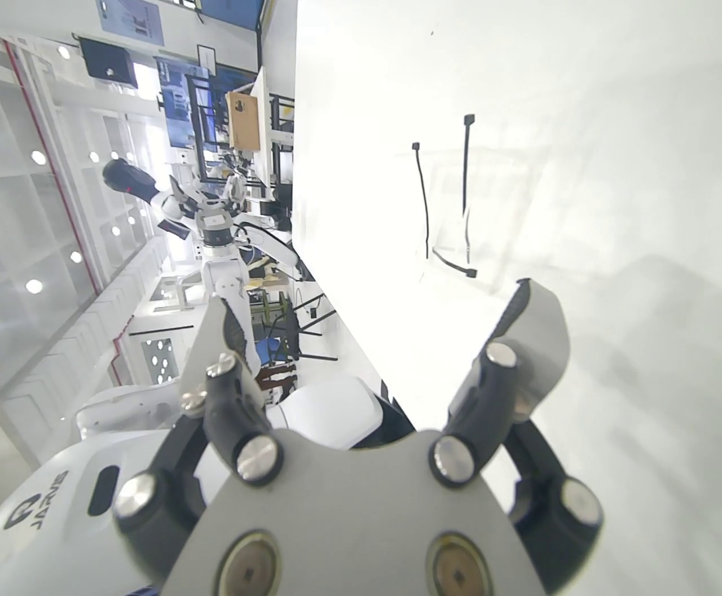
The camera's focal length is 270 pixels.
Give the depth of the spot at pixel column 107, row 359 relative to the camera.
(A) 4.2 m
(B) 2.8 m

(A)

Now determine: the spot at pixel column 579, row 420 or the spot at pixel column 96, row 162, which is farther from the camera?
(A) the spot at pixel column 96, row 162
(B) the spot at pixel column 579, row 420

(A)

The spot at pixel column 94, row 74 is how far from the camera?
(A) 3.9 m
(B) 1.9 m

(A)

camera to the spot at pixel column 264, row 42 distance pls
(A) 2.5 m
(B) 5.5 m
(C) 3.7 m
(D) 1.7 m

(C)

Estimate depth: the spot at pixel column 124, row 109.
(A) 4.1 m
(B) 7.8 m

(A)

